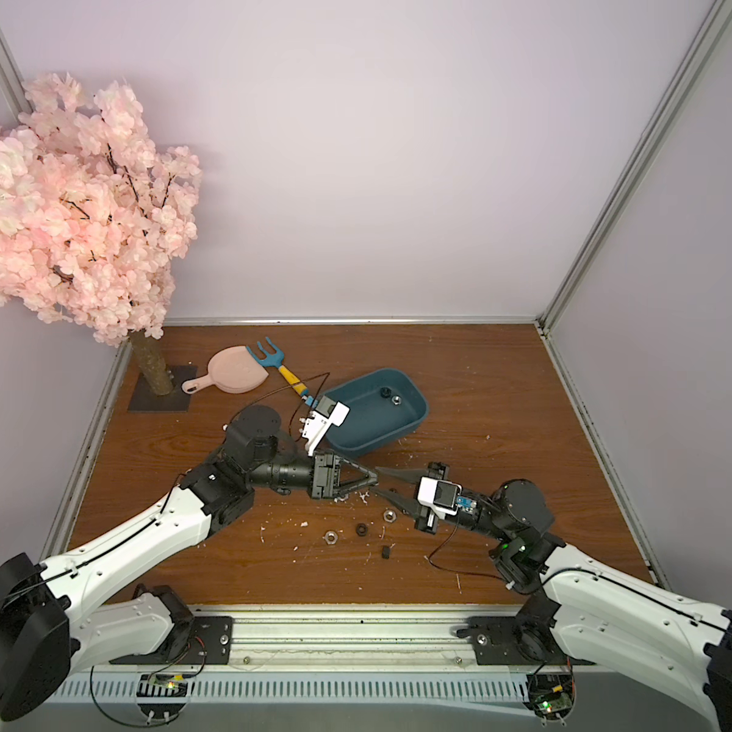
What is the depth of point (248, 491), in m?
0.591
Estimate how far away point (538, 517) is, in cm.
56.5
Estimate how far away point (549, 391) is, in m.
1.097
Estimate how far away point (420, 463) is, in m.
0.962
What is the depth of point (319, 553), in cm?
84.7
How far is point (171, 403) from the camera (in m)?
1.074
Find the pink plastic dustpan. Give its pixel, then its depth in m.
(232, 369), 1.135 m
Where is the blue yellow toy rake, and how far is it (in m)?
(270, 356), 1.148 m
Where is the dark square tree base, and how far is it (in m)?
(178, 399), 1.073 m
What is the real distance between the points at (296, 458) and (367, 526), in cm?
33.3
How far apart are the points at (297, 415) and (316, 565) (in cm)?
33.9
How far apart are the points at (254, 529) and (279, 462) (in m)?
0.322
